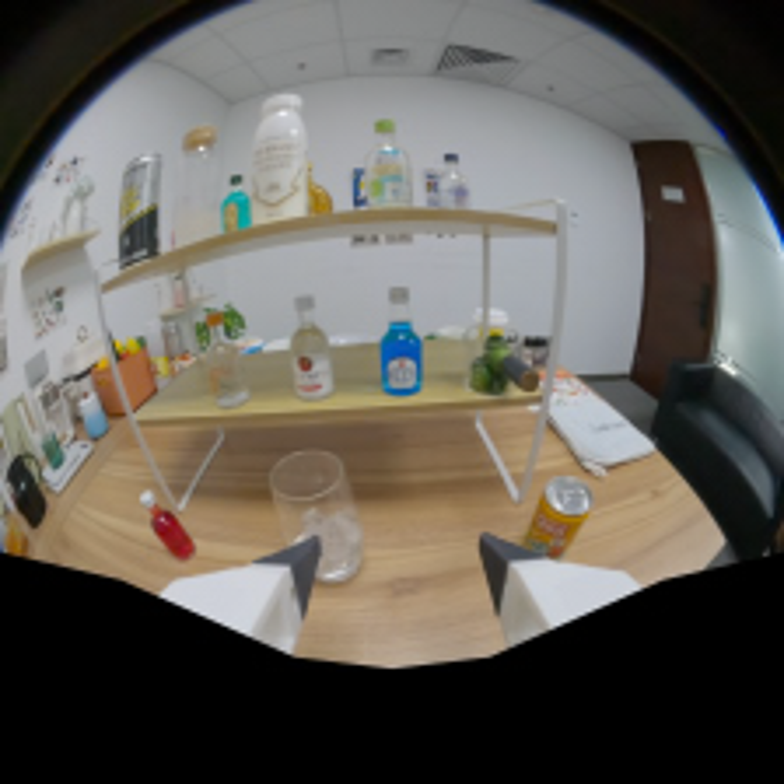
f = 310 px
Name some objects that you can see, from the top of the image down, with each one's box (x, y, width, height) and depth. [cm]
1. white bottle: [252, 94, 56, 130]; 20.4 cm
2. bottle with green cap: [364, 119, 49, 91]; 20.0 cm
3. white bottle: [438, 154, 31, 56]; 29.3 cm
4. teal bottle: [220, 175, 32, 59]; 29.3 cm
5. two-tier wooden shelf: [98, 200, 469, 308]; 33.5 cm
6. blue liquor bottle: [382, 287, 42, 109]; 27.1 cm
7. white bottle: [290, 298, 42, 101]; 26.7 cm
8. clear liquor bottle: [206, 312, 42, 98]; 27.4 cm
9. white tote bag: [550, 392, 104, 84]; 42.6 cm
10. clear drinking glass: [270, 452, 94, 129]; 27.6 cm
11. orange beverage can: [522, 476, 70, 84]; 23.4 cm
12. small red bottle: [140, 490, 56, 70]; 24.7 cm

